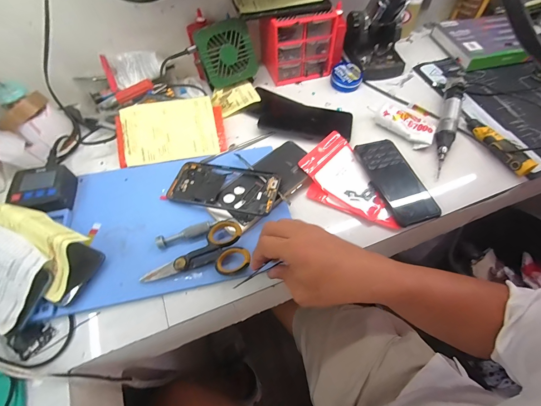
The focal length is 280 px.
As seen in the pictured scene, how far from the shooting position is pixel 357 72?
0.582 m

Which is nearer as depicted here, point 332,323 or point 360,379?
point 360,379

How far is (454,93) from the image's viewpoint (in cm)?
51.8

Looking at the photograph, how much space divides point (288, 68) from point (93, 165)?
40.9 centimetres

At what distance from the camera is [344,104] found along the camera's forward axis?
1.832ft

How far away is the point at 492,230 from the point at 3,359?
43.73 inches

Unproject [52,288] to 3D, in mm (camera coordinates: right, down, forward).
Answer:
(-258, 103, 356)

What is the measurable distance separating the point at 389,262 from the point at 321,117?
1.042 feet

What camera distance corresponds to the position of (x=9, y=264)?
353mm

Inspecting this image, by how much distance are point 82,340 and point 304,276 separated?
780mm

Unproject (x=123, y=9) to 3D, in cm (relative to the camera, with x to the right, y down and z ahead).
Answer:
(-23.9, -31.8, 50.4)

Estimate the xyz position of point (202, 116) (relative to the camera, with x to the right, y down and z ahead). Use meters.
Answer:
(-0.115, -0.149, 0.508)

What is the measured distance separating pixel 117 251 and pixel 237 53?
0.402m

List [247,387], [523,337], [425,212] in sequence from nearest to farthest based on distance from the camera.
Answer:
1. [523,337]
2. [425,212]
3. [247,387]

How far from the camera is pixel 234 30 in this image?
1.720 feet

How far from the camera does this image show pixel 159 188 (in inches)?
18.00

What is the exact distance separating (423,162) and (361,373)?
1.280ft

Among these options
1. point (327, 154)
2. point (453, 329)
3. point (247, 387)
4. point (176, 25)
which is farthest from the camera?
point (247, 387)

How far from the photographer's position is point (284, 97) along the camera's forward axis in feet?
1.878

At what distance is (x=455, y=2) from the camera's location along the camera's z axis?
2.288ft

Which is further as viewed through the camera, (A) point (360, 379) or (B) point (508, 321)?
(A) point (360, 379)

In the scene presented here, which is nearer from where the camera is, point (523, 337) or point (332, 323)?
point (523, 337)

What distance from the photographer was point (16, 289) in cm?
34.3
